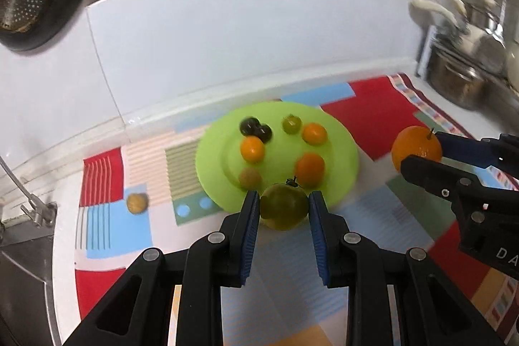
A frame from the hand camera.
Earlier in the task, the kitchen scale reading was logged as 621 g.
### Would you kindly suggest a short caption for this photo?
Robot grippers handling round fruit-like items

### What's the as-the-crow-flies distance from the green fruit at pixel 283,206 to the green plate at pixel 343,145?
Roughly 21.3 cm.

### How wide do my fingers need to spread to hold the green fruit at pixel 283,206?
Somewhere near 2.7 cm.

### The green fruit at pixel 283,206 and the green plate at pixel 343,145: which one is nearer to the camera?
The green fruit is closest.

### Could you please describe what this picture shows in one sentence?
A black robotic gripper holds a round greenish item above a green plate of small, round, fruit-like items on a colourful patchwork-patterned surface, with a second black gripper holding an orange item at the right.

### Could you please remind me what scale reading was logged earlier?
The scale reading logged earlier was 621 g.

